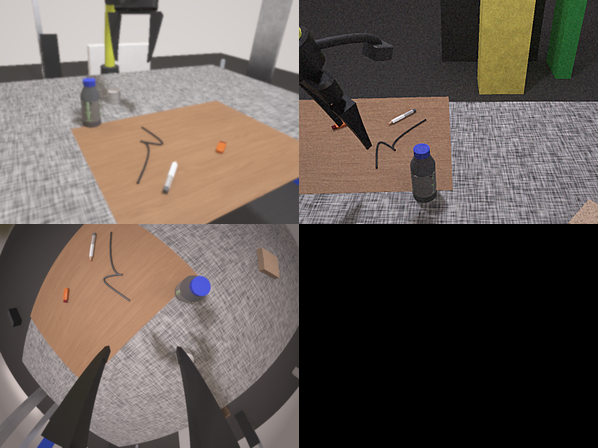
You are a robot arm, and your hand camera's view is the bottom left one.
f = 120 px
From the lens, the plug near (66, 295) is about 0.275 m away.
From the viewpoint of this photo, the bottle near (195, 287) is 0.152 m away.
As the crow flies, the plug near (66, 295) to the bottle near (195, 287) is 0.333 m.
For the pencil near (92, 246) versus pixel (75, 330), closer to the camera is the pencil near (92, 246).
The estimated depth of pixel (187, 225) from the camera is 0.209 m.
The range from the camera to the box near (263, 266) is 0.191 m.
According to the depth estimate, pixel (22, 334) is 1.325 m from the camera.
